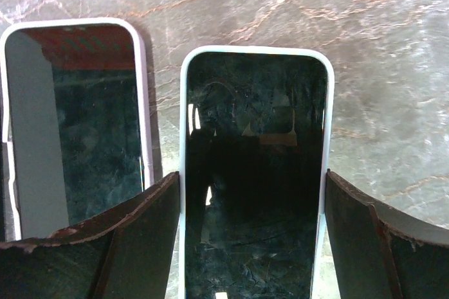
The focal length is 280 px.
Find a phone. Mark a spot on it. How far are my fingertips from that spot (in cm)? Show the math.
Where the fingertips would meet: at (253, 180), depth ≈ 14.9 cm
Phone: at (77, 125), depth ≈ 15.4 cm
Forward = object depth - fingertip depth = 15.4 - 14.9 = 0.5 cm
Right of the fingertips ≈ -9.9 cm
Down from the fingertips ≈ -3.0 cm
Total distance = sqrt(forward^2 + right^2 + down^2) = sqrt(0.5^2 + (-9.9)^2 + (-3.0)^2) = 10.4 cm
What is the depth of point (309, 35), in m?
0.169
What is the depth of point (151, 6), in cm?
16.5
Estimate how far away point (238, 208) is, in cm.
14.7
